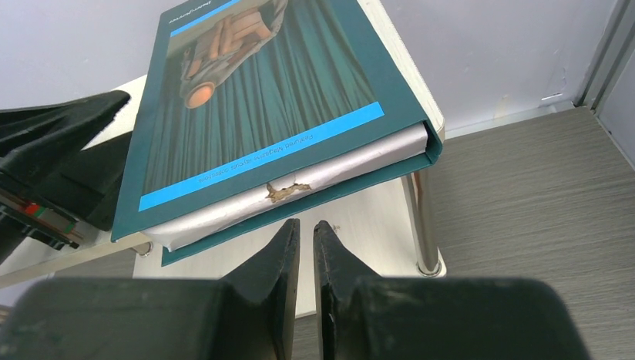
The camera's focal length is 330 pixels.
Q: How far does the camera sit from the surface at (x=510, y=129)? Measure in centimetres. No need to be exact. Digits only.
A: 57
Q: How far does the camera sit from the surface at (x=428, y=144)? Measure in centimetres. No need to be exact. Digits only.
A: 17
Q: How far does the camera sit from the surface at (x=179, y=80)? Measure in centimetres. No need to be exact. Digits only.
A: 25
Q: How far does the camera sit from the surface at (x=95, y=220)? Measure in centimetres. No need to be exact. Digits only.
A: 22
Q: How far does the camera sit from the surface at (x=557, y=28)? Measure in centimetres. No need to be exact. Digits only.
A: 47
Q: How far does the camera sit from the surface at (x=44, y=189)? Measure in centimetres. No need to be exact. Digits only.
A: 20
